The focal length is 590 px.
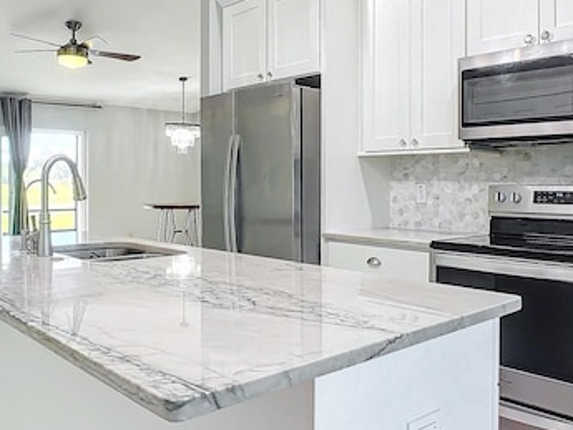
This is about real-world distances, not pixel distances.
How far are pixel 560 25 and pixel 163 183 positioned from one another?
8056mm

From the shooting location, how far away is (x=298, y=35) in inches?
132

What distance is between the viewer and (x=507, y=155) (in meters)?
3.09

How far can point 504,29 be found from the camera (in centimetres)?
273

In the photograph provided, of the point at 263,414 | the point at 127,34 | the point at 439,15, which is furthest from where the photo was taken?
the point at 127,34

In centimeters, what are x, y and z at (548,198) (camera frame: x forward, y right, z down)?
(287, 126, -8)

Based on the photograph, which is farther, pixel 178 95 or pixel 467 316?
pixel 178 95

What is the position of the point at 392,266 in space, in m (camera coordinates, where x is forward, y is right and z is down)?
(3.02, 0.53, 0.25)

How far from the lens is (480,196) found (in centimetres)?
324

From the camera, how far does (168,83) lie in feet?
26.6

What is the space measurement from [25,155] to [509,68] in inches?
278

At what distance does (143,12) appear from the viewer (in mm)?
5665

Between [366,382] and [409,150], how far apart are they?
86.2 inches

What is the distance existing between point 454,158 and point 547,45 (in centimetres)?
93

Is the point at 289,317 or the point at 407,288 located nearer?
the point at 289,317

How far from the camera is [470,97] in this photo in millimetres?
2827

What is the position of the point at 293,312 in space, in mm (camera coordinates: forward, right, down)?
(1327, 15, 212)

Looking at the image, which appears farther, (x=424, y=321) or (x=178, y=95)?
(x=178, y=95)

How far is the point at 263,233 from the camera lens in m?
3.36

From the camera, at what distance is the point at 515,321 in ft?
8.25

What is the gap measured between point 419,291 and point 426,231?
6.30 ft

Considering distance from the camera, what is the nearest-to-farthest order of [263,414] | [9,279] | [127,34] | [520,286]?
1. [263,414]
2. [9,279]
3. [520,286]
4. [127,34]

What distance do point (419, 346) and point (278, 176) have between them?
6.75 ft
